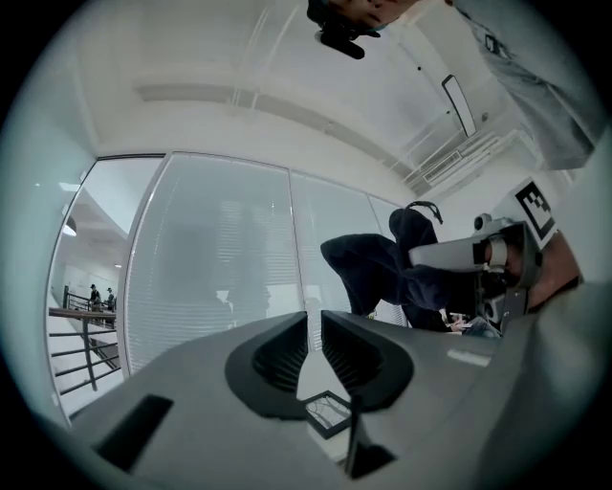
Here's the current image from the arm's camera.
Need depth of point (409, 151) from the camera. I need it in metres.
2.227 m

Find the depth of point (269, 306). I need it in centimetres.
78.7 cm

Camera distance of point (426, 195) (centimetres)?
276.0 cm

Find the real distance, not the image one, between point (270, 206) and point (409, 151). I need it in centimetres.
298.1 cm

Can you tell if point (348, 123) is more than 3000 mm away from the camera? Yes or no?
no

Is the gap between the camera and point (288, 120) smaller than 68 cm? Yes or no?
no

